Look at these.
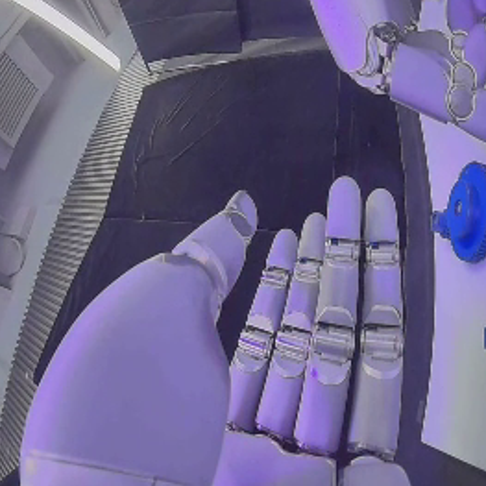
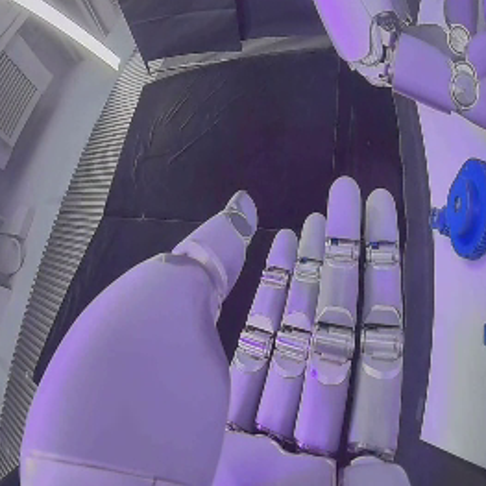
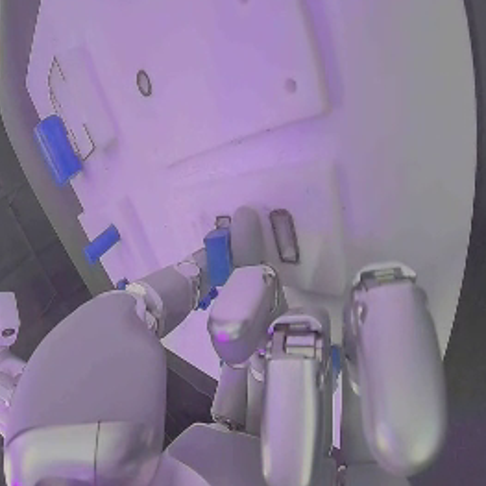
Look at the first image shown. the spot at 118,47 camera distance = 74.0 inches
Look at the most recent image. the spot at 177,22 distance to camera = 3.7 inches
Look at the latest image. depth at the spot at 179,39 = 3.9 inches
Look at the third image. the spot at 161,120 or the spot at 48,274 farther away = The spot at 48,274
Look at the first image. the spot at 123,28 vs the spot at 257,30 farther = The spot at 123,28
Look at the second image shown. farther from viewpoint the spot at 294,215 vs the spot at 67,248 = The spot at 67,248
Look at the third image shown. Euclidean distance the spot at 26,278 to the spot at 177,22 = 46.1 inches
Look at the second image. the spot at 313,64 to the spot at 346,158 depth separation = 8.1 inches
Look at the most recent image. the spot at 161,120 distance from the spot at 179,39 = 1.6 inches
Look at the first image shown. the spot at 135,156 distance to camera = 47.9 inches
